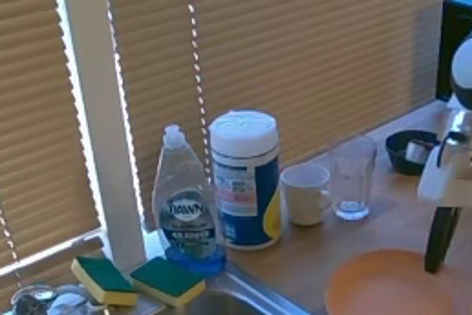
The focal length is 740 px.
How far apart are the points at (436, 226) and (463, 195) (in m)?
0.056
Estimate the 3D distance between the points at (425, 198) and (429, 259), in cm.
12.4
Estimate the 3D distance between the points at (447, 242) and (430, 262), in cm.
3.6
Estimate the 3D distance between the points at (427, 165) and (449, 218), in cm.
10.4
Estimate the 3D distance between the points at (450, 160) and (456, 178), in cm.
4.3
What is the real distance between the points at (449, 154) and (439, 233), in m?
0.132
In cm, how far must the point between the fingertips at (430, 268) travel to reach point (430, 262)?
1.2
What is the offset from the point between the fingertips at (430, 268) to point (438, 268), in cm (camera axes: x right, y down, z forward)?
0.8, -0.1, -1.2
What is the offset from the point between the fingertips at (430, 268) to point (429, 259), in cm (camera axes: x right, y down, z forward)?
-0.4, -1.3, -0.8
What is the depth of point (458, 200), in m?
0.986
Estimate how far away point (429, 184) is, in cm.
92.8
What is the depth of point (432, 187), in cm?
92.5
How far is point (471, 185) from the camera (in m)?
1.017
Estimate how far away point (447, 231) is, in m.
1.007
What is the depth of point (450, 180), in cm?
93.9
